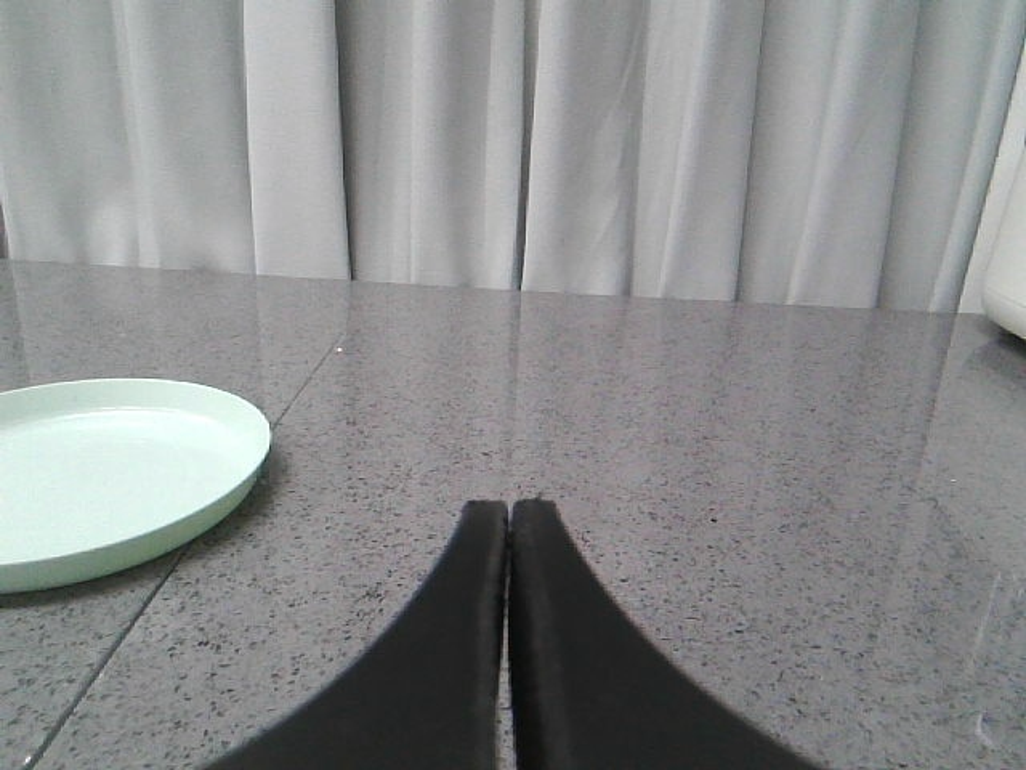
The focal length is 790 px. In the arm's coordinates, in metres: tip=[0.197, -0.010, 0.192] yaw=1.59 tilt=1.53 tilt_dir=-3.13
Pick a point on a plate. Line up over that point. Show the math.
Plate: at (113, 472)
Spot straight below the gripper: below the image
Offset right in the image ≈ -0.154 m
Offset up in the image ≈ 0.178 m
Image right, in the arm's axes = (cos(yaw), sin(yaw)) = (cos(1.59), sin(1.59)) = (-0.019, 1.000)
Image up, in the arm's axes = (-sin(yaw), cos(yaw)) = (-1.000, -0.019)
Move = offset right * image right + offset up * image up = -0.154 * (-0.019, 1.000) + 0.178 * (-1.000, -0.019) = (-0.175, -0.157) m
New position = tip + move = (0.197, -0.010) + (-0.175, -0.157) = (0.022, -0.167) m
Distance to move = sqrt((-0.175)^2 + (-0.157)^2) = 0.235 m
Already lined up (within 0.02 m)? 0.235 >= 0.02, so no
